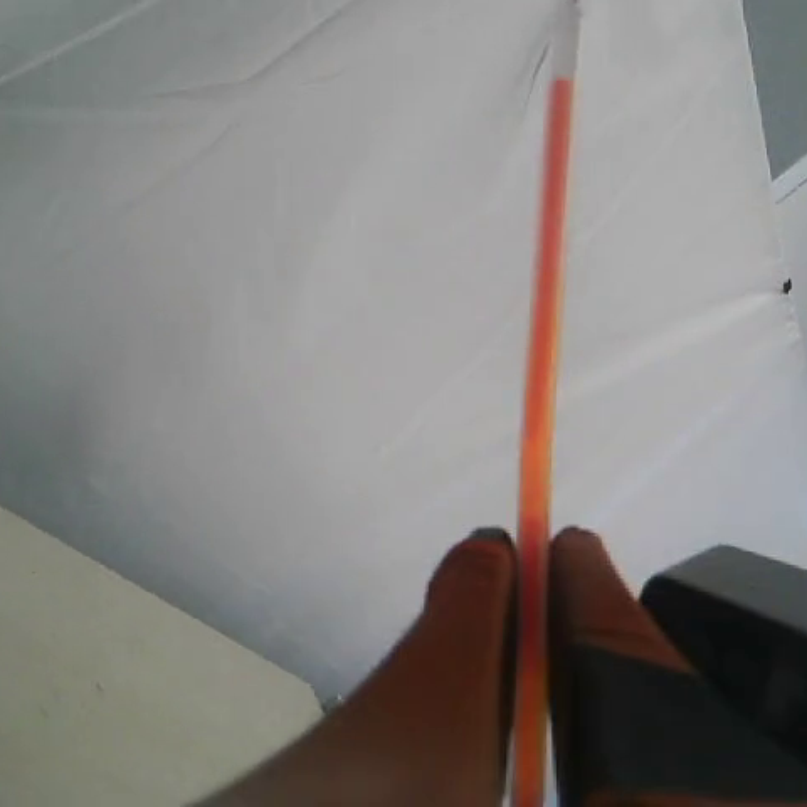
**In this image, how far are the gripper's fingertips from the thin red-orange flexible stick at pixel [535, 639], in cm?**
approximately 1.5 centimeters

